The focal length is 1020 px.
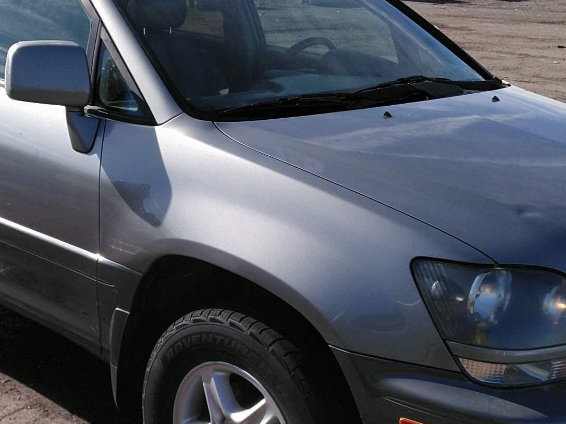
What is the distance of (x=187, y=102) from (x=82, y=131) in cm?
37

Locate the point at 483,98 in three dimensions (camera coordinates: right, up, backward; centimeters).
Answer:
(73, 41, -378)

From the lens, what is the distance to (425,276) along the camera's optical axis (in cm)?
253

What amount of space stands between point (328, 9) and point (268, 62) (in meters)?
0.60

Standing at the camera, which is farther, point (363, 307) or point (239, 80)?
point (239, 80)

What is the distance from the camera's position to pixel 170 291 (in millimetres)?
3109

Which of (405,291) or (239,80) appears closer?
(405,291)

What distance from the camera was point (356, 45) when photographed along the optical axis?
3922 mm

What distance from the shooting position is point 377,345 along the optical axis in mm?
2527

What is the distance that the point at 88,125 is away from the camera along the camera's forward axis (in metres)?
3.24

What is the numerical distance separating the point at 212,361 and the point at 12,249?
1.06 m

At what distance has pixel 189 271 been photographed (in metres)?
3.02

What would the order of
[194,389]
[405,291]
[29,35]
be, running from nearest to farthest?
1. [405,291]
2. [194,389]
3. [29,35]

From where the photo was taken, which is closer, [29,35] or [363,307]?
[363,307]

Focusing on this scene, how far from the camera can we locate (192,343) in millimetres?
2905

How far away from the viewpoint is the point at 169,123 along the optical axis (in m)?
3.08

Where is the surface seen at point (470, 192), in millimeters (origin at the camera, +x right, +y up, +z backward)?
(497, 50, -2763)

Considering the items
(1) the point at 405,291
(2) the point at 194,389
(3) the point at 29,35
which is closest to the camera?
(1) the point at 405,291

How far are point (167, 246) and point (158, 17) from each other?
2.97 ft

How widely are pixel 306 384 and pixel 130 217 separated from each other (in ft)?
2.65

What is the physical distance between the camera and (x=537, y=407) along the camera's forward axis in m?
2.46

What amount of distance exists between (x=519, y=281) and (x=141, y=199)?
115 centimetres

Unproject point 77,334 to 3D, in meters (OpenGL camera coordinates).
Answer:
(-0.71, -0.42, -3.45)
